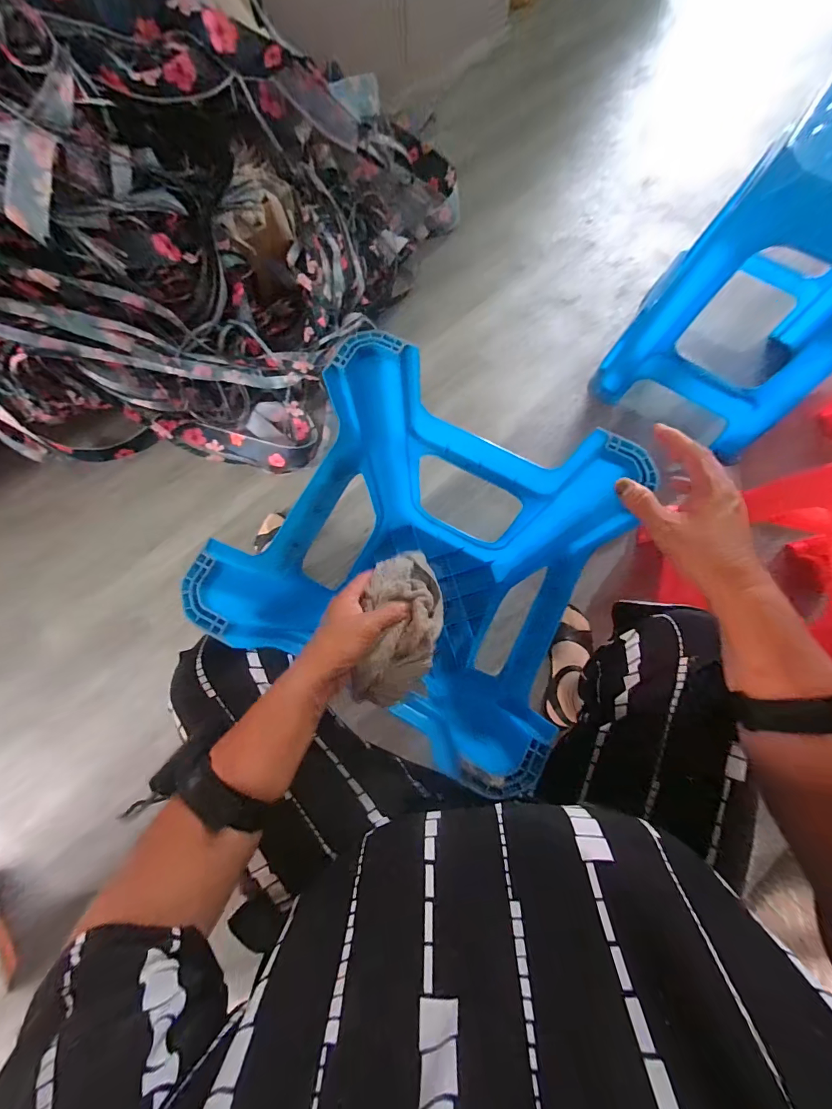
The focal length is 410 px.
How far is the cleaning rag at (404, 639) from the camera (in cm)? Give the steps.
Endpoints: (413, 552), (387, 707)
Actual size ≈ 16.0 cm
Apparent size = √((413 - 387)² + (707 - 552)²) = 157 px
Depth = focal length · actual size / apparent size = 410 · 16.0 / 157 = 41.8 cm
